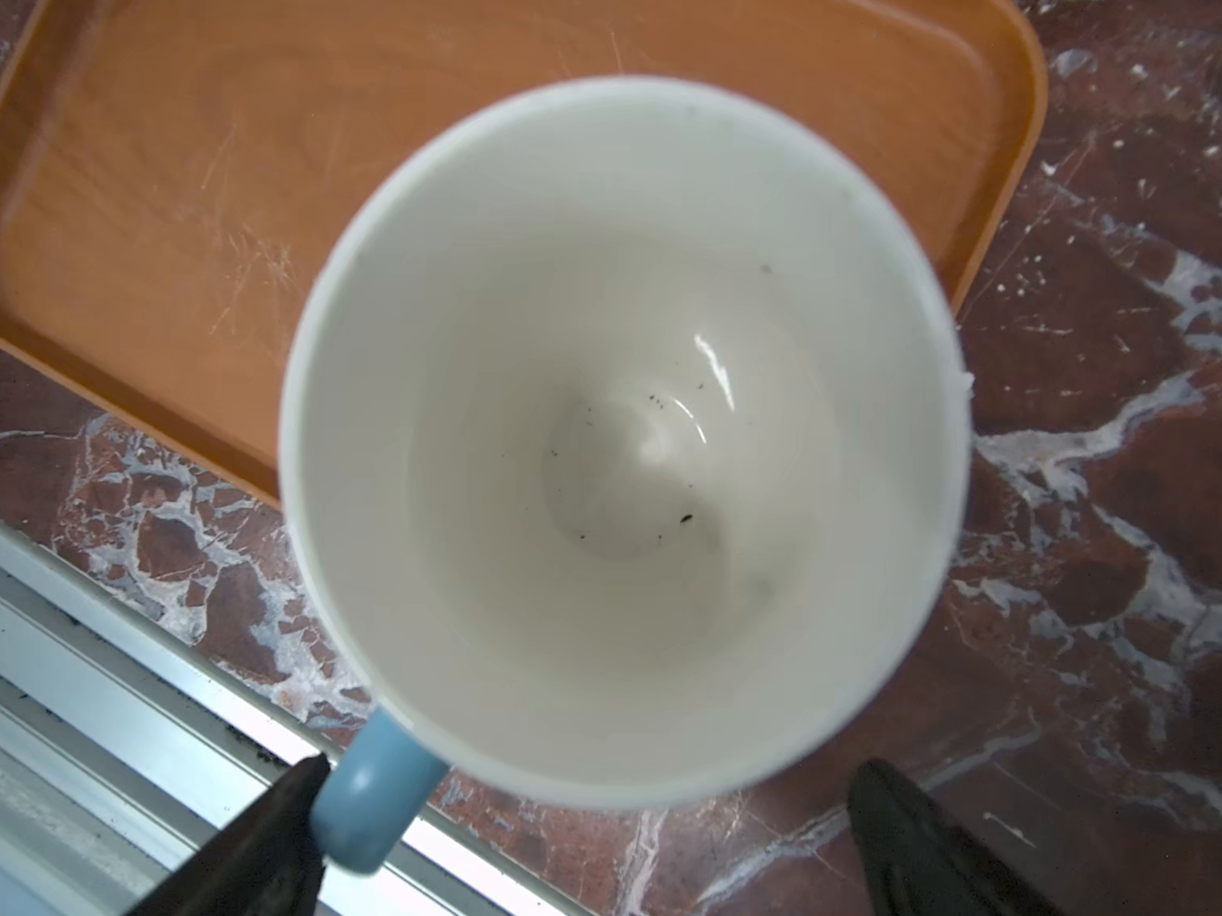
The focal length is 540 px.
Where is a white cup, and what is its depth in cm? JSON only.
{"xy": [623, 413], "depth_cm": 15.6}
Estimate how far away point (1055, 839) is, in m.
0.16
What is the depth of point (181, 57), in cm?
19.0
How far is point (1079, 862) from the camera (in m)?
0.15
